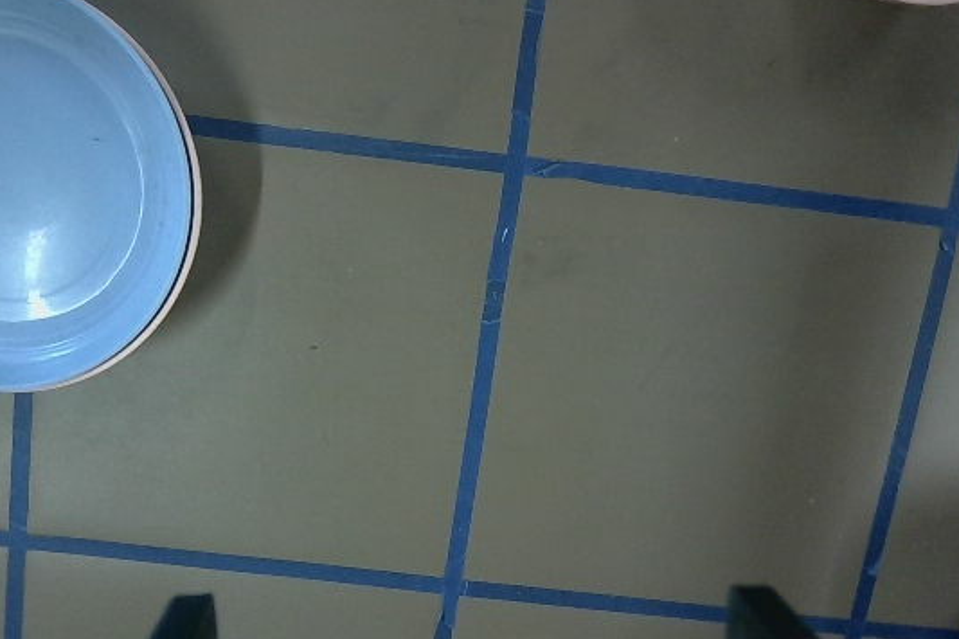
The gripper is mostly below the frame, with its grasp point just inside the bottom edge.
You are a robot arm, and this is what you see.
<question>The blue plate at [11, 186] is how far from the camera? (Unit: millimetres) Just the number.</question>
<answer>427</answer>
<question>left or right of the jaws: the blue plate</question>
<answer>left</answer>
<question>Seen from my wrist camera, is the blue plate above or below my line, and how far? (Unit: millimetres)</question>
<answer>up: 95</answer>
